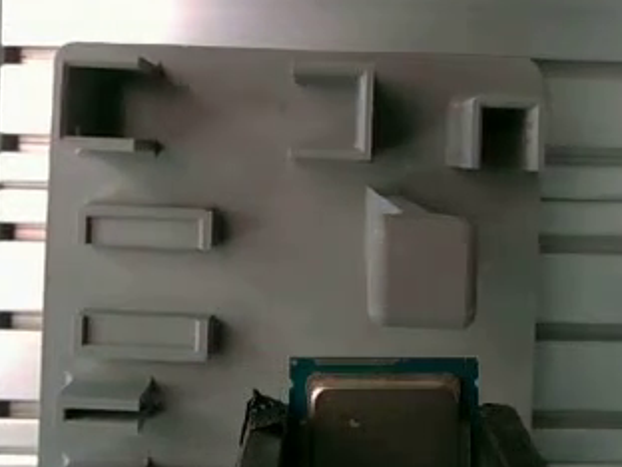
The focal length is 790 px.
[INFO] range to the low grey bracket at (421, 254): 8 in
[INFO] the low grey bracket at (421, 254) grip opening: 1 in
